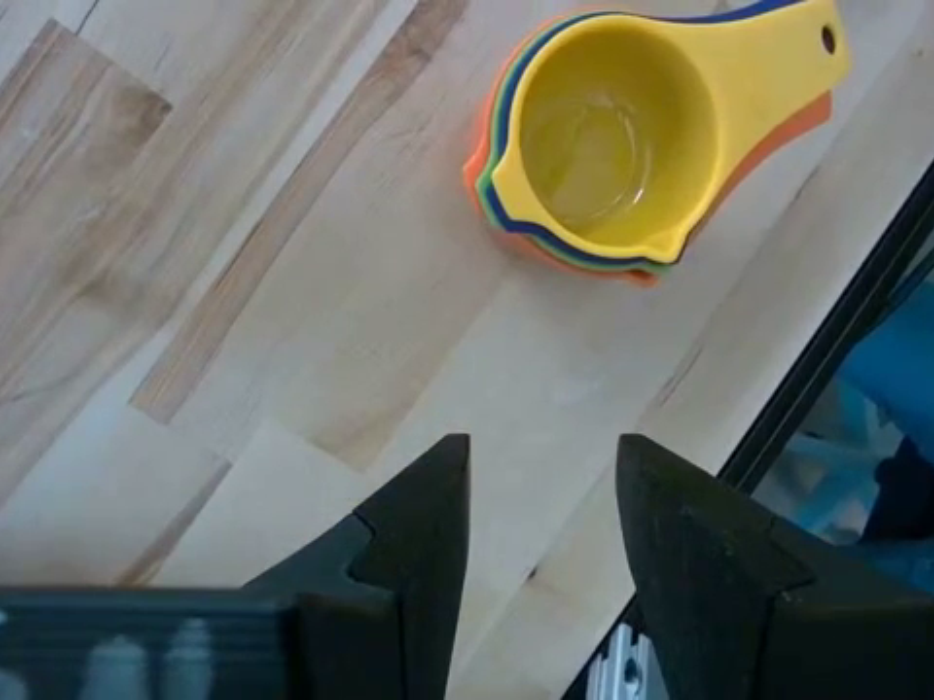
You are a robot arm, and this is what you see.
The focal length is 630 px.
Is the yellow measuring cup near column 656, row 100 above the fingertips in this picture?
yes

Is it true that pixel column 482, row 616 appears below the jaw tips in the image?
yes

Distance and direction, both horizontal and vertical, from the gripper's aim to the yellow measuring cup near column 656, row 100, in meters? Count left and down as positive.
-0.043, -0.064

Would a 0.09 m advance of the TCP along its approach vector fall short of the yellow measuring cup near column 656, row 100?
yes

